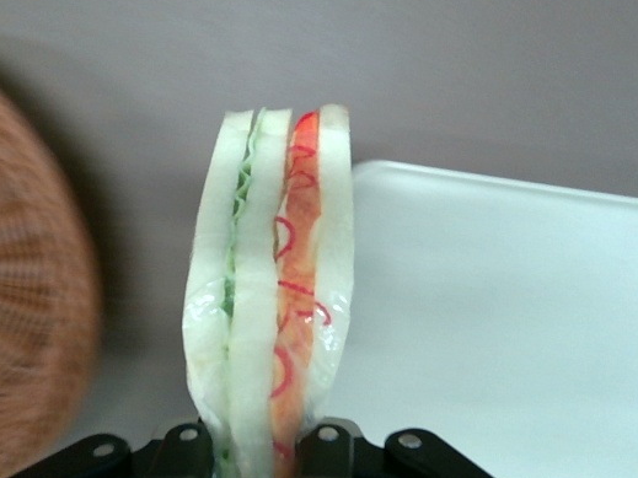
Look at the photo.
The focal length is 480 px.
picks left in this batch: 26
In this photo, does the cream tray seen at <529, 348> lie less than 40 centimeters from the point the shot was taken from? Yes
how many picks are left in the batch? There are 26 picks left in the batch.
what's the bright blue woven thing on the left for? The woven thing on the left is brown, not blue, and the photo doesn't show what it's for.
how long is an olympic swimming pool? 50 metres
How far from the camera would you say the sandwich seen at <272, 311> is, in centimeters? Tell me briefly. Depth: 12.8 centimeters.
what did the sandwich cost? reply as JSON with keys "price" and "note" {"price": null, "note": "can't tell the price from the photo"}
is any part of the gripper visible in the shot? yes, at the bottom edge
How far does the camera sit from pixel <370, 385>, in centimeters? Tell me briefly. Maybe 31.7 centimeters.
